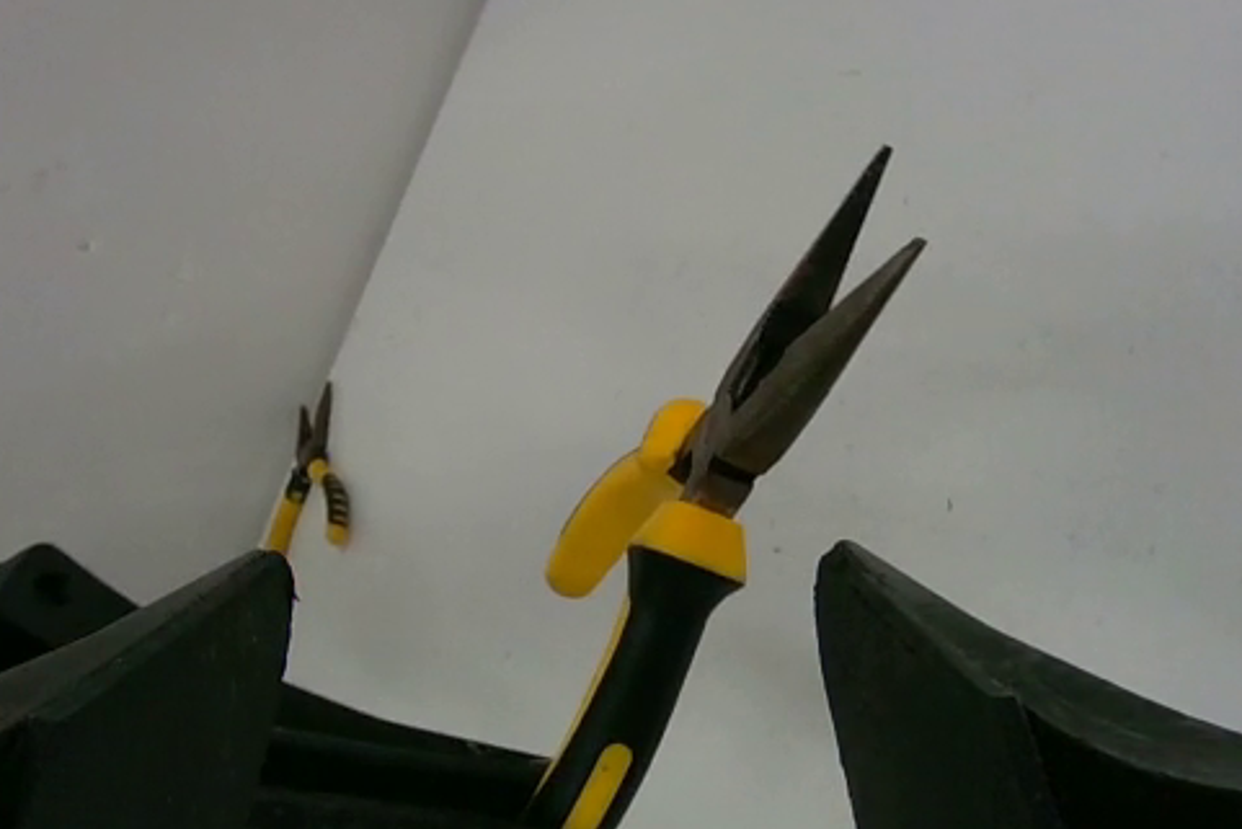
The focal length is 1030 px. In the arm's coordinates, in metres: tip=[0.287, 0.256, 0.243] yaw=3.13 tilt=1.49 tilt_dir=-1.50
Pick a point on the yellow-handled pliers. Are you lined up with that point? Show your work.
Yellow-handled pliers: pixel (664, 507)
Spot straight below the gripper: (1151, 806)
Error right in the picture: about -0.008 m
Error up in the picture: about 0.027 m
Picture right, in the arm's axes = (cos(yaw), sin(yaw)) = (cos(3.13), sin(3.13)) = (-1.000, 0.012)
Picture up, in the arm's axes = (-sin(yaw), cos(yaw)) = (-0.012, -1.000)
Move = error right * picture right + error up * picture up = -0.008 * (-1.000, 0.012) + 0.027 * (-0.012, -1.000) = (0.008, -0.027) m
New position = tip + move = (0.287, 0.256) + (0.008, -0.027) = (0.295, 0.229) m
Distance to move = sqrt(0.008^2 + (-0.027)^2) = 0.028 m
Lined up (within 0.02 m)? 0.028 >= 0.02, so no
